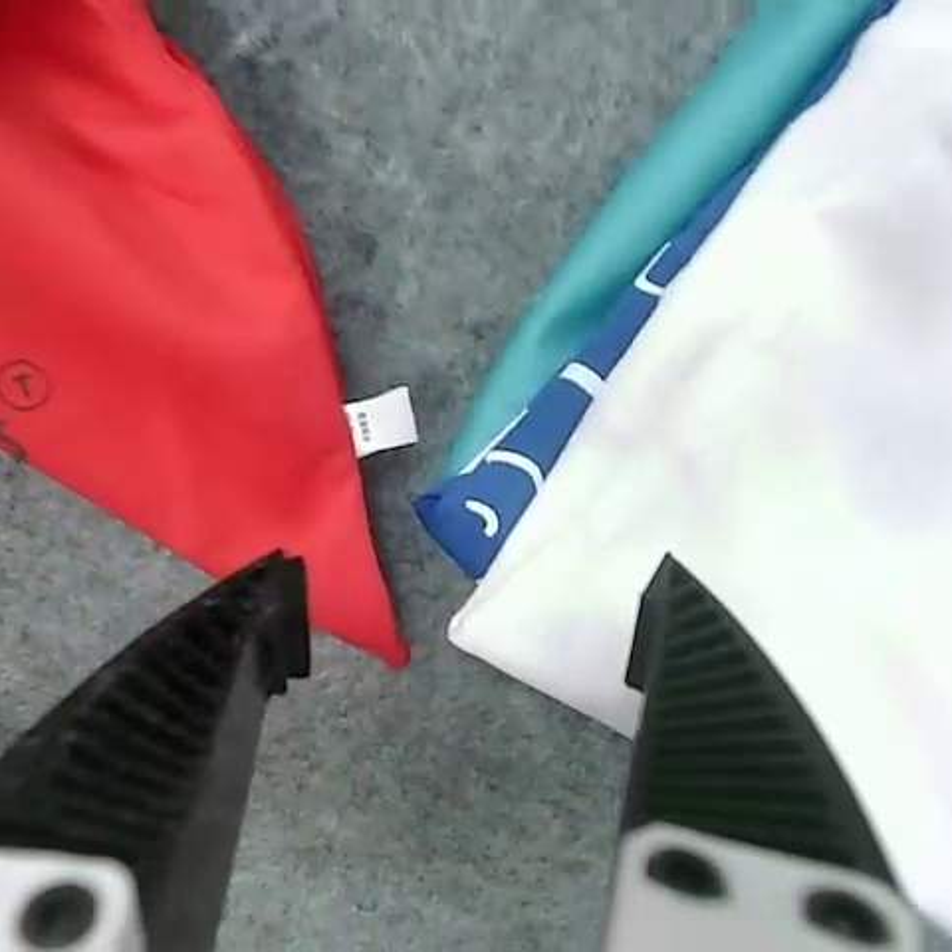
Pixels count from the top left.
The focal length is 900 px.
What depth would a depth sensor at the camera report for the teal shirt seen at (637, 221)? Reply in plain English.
The camera sees the teal shirt seen at (637, 221) at a depth of 0.204 meters.
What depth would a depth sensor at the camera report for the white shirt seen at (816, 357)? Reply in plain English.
The camera sees the white shirt seen at (816, 357) at a depth of 0.188 meters.
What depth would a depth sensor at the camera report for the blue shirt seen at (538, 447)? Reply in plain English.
The camera sees the blue shirt seen at (538, 447) at a depth of 0.203 meters.
